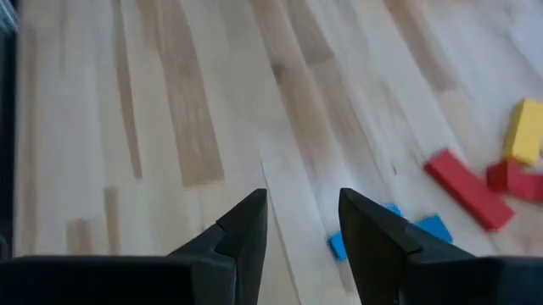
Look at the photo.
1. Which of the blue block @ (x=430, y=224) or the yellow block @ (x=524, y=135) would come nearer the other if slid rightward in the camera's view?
the blue block
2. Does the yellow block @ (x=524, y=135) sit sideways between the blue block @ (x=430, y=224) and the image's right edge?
yes
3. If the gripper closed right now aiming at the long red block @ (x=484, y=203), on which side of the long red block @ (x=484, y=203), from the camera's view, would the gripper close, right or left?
left
